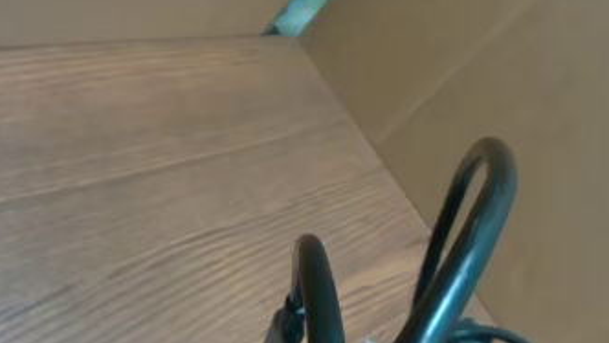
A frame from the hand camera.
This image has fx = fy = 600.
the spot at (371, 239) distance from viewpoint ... 77.1 cm
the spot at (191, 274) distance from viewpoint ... 58.8 cm
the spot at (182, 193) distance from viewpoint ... 63.9 cm
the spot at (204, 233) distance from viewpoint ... 62.6 cm
